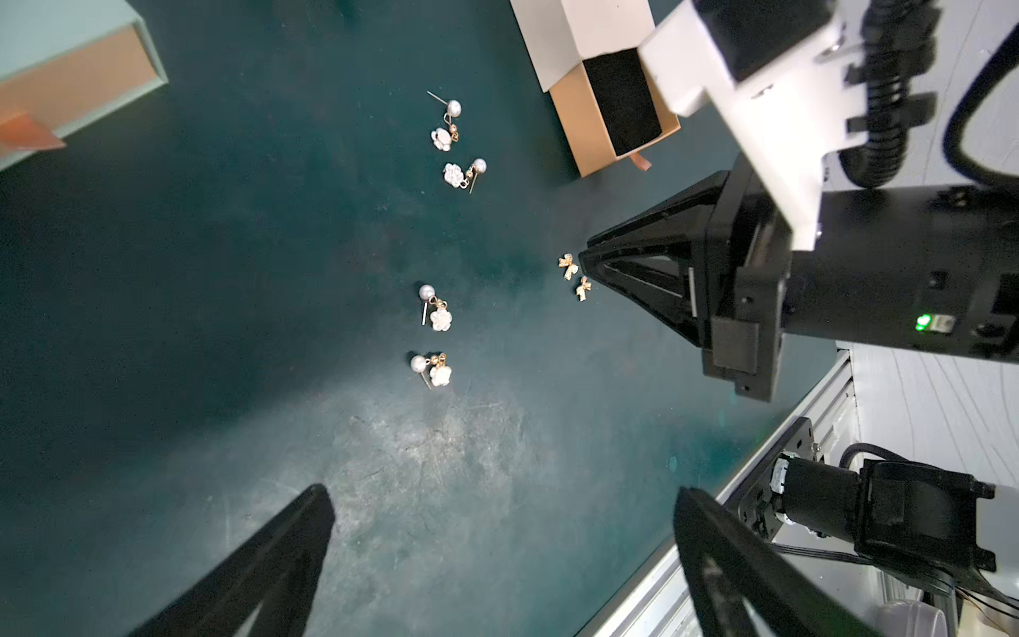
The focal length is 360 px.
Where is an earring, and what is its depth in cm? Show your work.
Pixel: (440, 317)
Endpoints: (433, 288), (437, 331)
Span in pixels = √((437 − 433)² + (331 − 288)²) = 43 px
True span ≈ 2.1 cm
Depth = focal length × true span / span in pixels = 360 × 2.1 / 43 = 17.6 cm
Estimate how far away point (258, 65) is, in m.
0.149
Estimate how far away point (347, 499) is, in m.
0.161
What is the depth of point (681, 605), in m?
0.292
